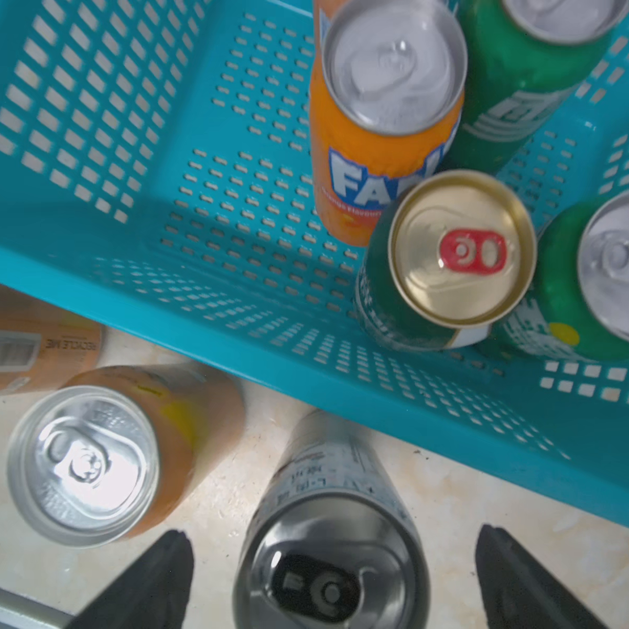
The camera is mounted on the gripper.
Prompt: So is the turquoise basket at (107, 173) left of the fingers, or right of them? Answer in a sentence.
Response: For alignment with the turquoise basket, the direction of travel is left.

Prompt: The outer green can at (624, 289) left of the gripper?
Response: No.

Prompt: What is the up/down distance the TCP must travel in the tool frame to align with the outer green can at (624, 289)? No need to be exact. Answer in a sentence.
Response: Relative to where the jaws point in the wrist view, the outer green can at (624, 289) is 43 millimeters up.

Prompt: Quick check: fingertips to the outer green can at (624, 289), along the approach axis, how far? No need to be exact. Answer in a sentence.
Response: Ignoring sideways offset, the outer green can at (624, 289) is ahead of the fingertips along the approach axis by 60 millimeters.

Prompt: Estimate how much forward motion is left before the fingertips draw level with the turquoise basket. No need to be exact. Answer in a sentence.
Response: The forward offset of the turquoise basket from the gripper's fingertips along the gripper's axis is 151 millimeters.

